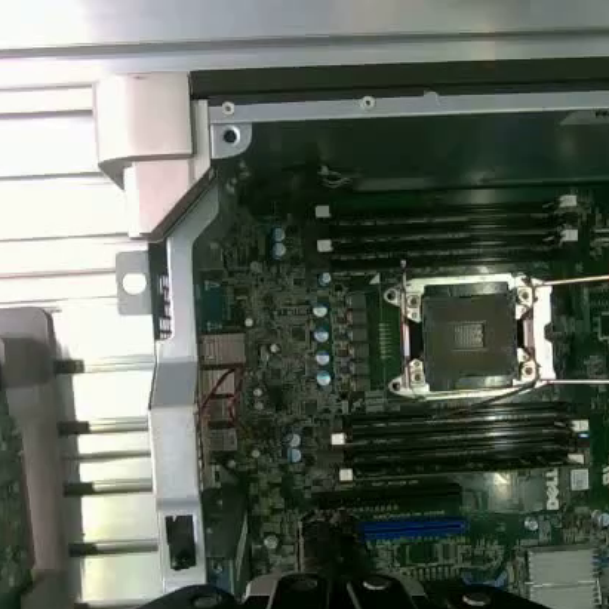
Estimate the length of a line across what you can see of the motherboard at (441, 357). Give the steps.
Real size ≈ 24.2 cm
Endpoints: (440, 191), (443, 579)
Apparent size = √((443 − 440)² + (579 − 191)²) = 388 px
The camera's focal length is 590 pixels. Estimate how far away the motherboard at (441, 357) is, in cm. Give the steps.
Depth = focal length × real size / apparent size = 590 × 24.2 / 388 = 36.8 cm
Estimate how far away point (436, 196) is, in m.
0.35
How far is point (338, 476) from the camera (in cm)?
36.1
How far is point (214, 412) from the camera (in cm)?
34.2
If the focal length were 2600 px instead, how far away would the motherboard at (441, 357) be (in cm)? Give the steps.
Depth = focal length × real size / apparent size = 2600 × 24.2 / 388 = 162.2 cm
